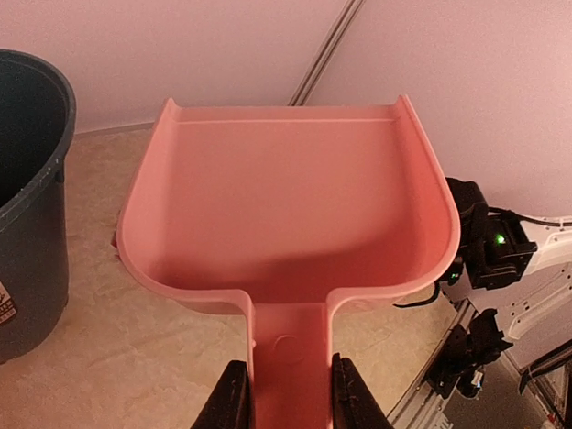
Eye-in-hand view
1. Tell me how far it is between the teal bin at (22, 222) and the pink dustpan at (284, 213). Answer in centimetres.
Looks like 16.0 centimetres.
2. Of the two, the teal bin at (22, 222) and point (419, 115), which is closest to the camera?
The teal bin at (22, 222), I think.
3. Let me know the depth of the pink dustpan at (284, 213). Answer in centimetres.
Roughly 15.0 centimetres from the viewpoint.
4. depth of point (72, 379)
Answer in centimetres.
I'd say 29.0 centimetres.
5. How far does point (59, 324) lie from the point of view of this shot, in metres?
The depth is 0.324 metres.
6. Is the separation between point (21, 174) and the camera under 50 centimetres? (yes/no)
Yes.
